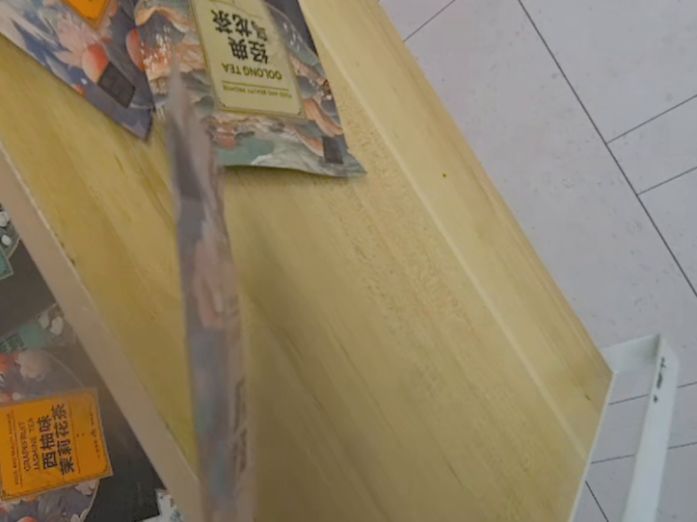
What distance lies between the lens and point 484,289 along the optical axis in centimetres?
24.9

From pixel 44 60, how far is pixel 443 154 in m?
0.17

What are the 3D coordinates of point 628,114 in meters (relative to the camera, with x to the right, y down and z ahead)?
(0.176, -0.091, 0.457)

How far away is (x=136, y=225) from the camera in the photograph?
5.71 inches

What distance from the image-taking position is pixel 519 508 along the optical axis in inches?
8.35

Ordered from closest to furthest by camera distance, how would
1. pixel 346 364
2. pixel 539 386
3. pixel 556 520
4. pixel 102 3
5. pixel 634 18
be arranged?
pixel 102 3 → pixel 346 364 → pixel 556 520 → pixel 539 386 → pixel 634 18

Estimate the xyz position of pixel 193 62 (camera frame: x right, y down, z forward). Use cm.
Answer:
(-4.3, -5.1, 16.9)

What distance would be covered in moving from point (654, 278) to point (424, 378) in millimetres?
333

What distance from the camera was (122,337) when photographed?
13.1 centimetres

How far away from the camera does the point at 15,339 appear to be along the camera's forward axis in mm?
279

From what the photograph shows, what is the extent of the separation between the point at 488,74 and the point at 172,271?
15.49 inches

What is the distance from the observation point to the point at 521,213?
512mm

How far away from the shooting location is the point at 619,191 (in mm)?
476

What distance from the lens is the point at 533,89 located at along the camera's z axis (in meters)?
0.48

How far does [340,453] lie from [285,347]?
0.090ft

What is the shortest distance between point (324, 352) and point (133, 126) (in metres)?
0.07

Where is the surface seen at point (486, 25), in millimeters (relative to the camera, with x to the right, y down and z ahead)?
(95, -160, 482)

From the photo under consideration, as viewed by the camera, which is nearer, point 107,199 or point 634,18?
point 107,199

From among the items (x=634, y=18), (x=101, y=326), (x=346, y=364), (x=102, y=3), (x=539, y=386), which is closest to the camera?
(x=101, y=326)

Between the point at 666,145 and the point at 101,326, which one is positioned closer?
the point at 101,326

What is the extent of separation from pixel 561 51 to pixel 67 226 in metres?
0.41

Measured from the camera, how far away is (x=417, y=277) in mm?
220
